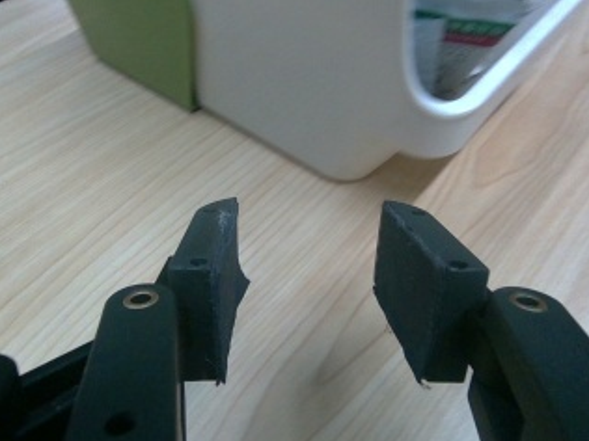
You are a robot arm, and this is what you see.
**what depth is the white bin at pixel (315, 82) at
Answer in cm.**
About 15.0 cm.

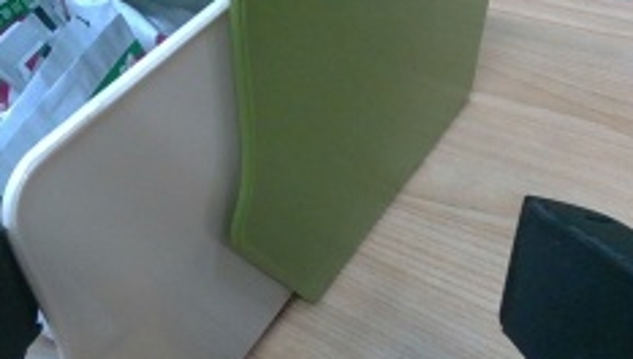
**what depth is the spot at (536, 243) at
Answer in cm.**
About 9.6 cm.

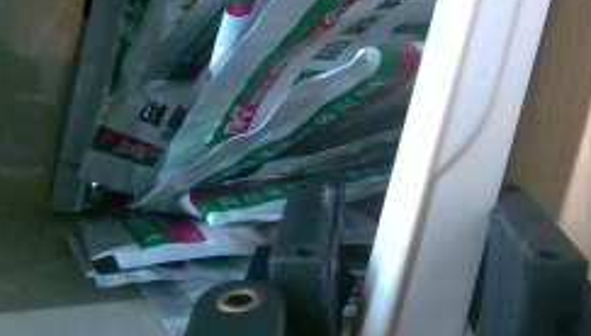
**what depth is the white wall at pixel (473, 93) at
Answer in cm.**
About 8.4 cm.

